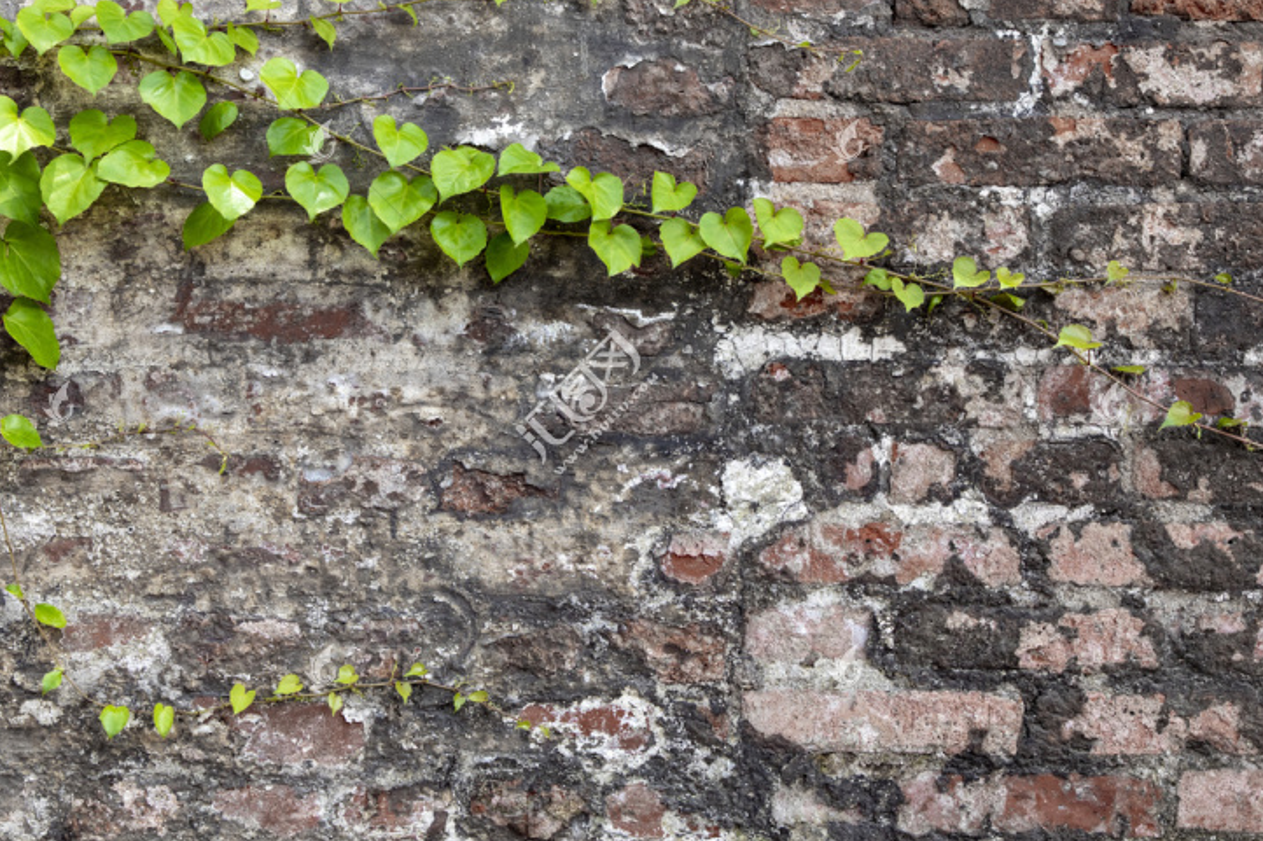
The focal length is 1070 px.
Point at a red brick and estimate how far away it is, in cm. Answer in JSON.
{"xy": [889, 721], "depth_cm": 87.2}
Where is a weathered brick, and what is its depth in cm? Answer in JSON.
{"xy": [1039, 152], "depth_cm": 86.0}
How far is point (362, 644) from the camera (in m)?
0.88
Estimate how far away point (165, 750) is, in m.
0.88
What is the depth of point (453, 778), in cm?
87.8
